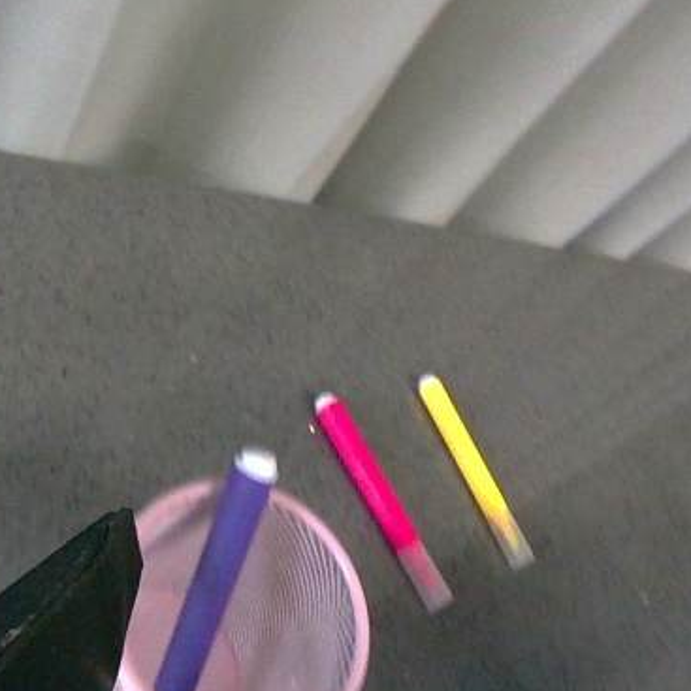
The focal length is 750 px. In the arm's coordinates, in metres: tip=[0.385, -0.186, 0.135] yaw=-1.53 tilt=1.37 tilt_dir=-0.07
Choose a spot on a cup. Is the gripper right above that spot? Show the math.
Cup: at (236, 676)
Where the gripper would land: below the picture
Error right in the picture ≈ 0.056 m
Error up in the picture ≈ 0.086 m
Picture right, in the arm's axes = (cos(yaw), sin(yaw)) = (cos(-1.53), sin(-1.53)) = (0.041, -0.999)
Picture up, in the arm's axes = (-sin(yaw), cos(yaw)) = (0.999, 0.041)
Move = error right × picture right + error up × picture up = 0.056 × (0.041, -0.999) + 0.086 × (0.999, 0.041) = (0.088, -0.052) m
Target = tip + move = (0.385, -0.186) + (0.088, -0.052) = (0.473, -0.238) m
Length of the move = √(0.088² + (-0.052)²) = 0.102 m
Lined up (within 0.02 m)? 0.102 ≥ 0.02, so no
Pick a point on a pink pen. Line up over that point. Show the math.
Pink pen: at (377, 494)
Where the gripper would land: below the picture
Error right in the picture ≈ 0.120 m
Error up in the picture ≈ 0.205 m
Picture right, in the arm's axes = (cos(yaw), sin(yaw)) = (cos(-1.53), sin(-1.53)) = (0.041, -0.999)
Picture up, in the arm's axes = (-sin(yaw), cos(yaw)) = (0.999, 0.041)
Move = error right × picture right + error up × picture up = 0.120 × (0.041, -0.999) + 0.205 × (0.999, 0.041) = (0.210, -0.111) m
Target = tip + move = (0.385, -0.186) + (0.210, -0.111) = (0.595, -0.297) m
Length of the move = √(0.210² + (-0.111)²) = 0.238 m
Lined up to begin with (within 0.02 m)? 0.238 ≥ 0.02, so no
